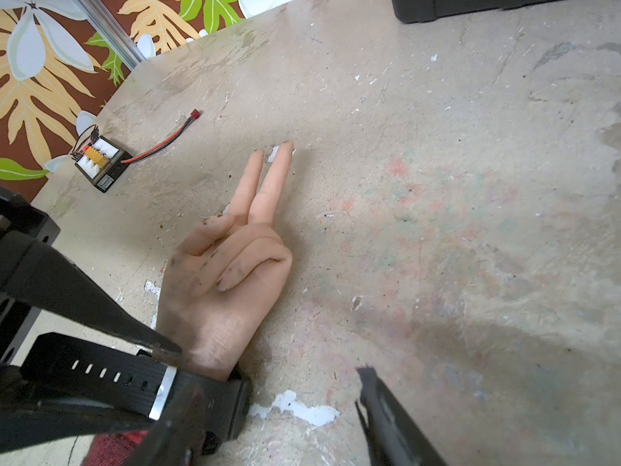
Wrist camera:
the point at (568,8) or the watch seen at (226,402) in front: The watch seen at (226,402)
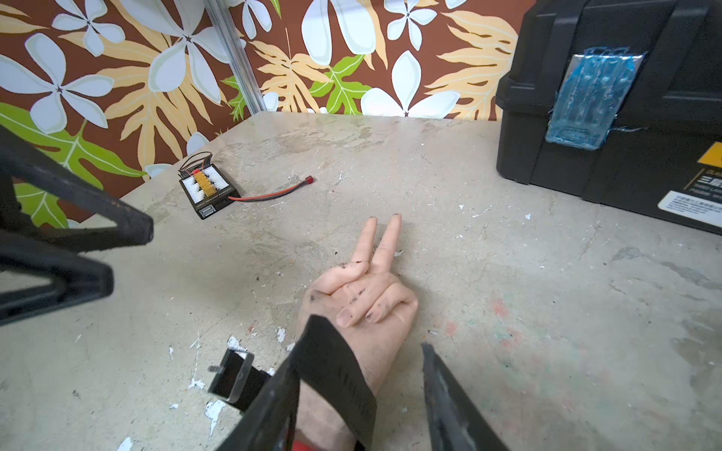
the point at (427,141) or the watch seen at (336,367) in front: The watch seen at (336,367)
